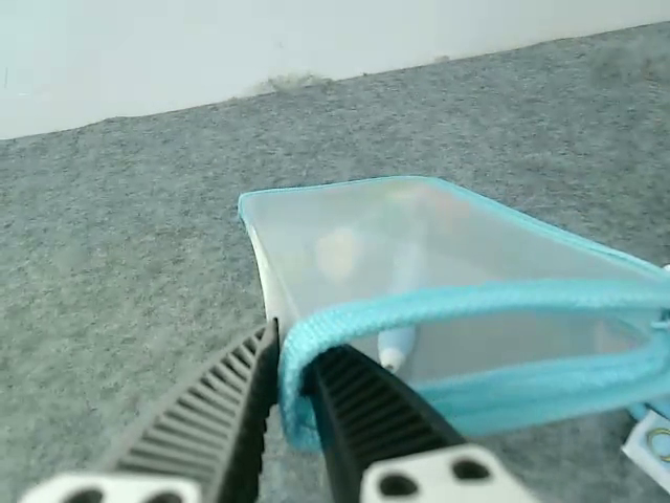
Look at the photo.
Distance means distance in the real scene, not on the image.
* **est. distance pixel <503, 22> to pixel <571, 172>:** 19.6 cm
* **how much farther pixel <422, 99> is than pixel <539, 433>:** 18.2 cm
* **pixel <461, 31> distance from pixel <21, 69>:** 35.1 cm
* **pixel <539, 433> → pixel <60, 298> length:** 24.1 cm
* **farther from camera (pixel <571, 172> vs pixel <21, 69>):** Pixel <21, 69>
